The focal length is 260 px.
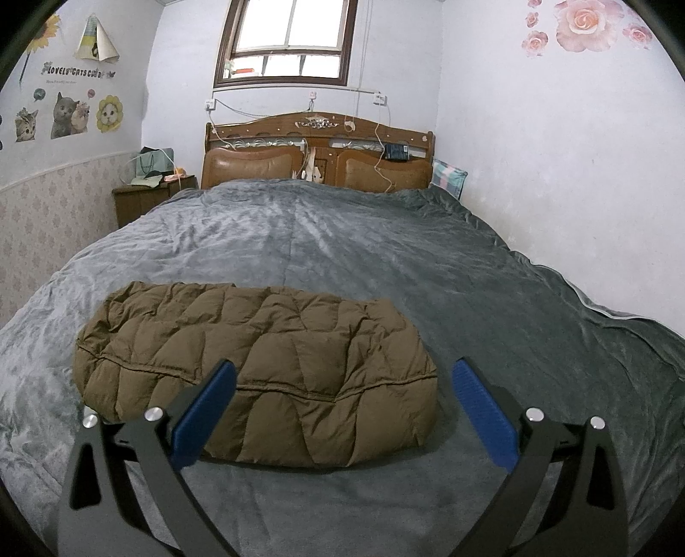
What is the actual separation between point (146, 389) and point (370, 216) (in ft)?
3.98

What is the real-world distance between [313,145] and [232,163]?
615mm

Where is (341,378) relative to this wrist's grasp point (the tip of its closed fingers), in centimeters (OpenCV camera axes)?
(-0.2, 7.9, 18.1)

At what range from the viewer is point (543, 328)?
1.721 ft

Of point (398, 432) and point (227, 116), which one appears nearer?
point (398, 432)

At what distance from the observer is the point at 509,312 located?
0.59 metres

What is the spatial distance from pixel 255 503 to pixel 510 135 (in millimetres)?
1553

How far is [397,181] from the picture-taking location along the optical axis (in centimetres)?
179.9

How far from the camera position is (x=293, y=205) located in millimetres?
1323

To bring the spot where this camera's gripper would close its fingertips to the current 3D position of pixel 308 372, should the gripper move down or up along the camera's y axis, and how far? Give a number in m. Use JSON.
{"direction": "down", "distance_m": 0.068}

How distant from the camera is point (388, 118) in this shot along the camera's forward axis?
1771 millimetres

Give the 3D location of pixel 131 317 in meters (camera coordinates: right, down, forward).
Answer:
(-0.334, 0.054, 0.318)

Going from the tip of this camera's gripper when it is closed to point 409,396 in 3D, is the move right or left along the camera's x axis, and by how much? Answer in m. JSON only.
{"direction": "right", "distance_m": 0.076}

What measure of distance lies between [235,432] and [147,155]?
2.33 m

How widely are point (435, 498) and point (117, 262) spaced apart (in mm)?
953

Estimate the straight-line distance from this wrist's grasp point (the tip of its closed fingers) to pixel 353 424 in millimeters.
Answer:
182

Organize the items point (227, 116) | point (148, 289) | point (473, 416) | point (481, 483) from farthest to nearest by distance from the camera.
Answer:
point (227, 116), point (148, 289), point (481, 483), point (473, 416)

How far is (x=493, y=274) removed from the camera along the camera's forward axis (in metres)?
0.78

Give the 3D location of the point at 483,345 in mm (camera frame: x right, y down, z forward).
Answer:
(285, 125, 474)

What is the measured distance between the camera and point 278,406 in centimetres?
25.7

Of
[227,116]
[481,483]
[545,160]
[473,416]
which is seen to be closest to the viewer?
[473,416]

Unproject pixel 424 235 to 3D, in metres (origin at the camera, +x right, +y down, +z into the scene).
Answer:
(0.351, -0.206, 1.097)

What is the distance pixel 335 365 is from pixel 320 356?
0.02 metres

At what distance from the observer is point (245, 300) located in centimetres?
38.1

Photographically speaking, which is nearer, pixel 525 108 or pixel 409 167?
pixel 525 108

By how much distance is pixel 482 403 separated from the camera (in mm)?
79

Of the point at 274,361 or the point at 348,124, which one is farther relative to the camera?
the point at 348,124
